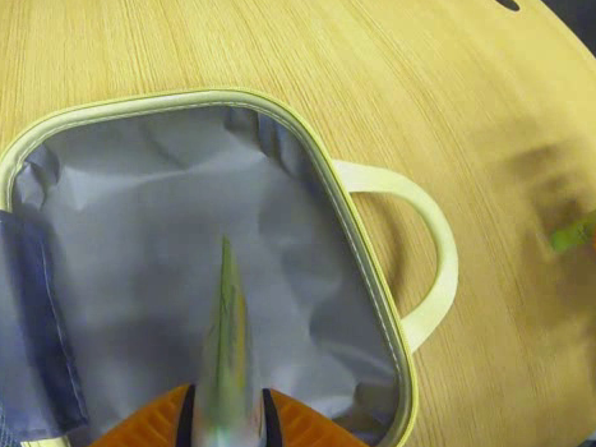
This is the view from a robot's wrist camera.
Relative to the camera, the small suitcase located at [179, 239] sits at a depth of twenty-nine centimetres.
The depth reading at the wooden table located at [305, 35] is forty centimetres.
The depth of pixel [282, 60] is thirty-eight centimetres.
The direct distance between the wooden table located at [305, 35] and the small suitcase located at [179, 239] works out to twenty-nine centimetres.
